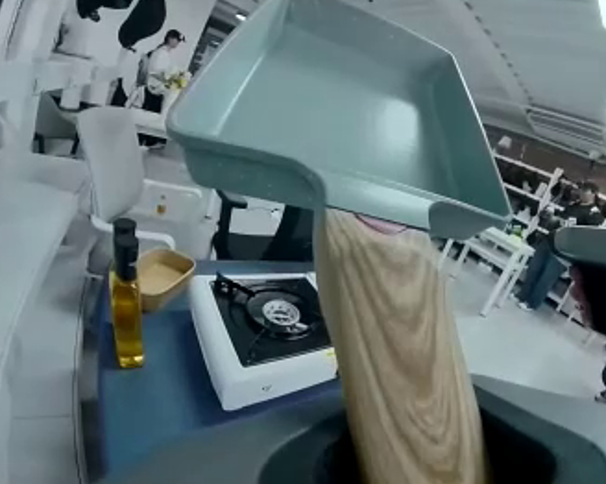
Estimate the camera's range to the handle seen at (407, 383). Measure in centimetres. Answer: It's 6.8 centimetres away.
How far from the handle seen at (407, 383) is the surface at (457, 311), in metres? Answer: Estimated: 2.706 metres.
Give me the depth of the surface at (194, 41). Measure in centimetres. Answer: It's about 425.5 centimetres away.
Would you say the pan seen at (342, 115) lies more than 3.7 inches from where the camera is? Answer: yes
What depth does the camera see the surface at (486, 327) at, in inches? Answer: Roughly 83.1 inches.
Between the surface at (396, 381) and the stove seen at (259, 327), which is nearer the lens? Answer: It's the surface at (396, 381).
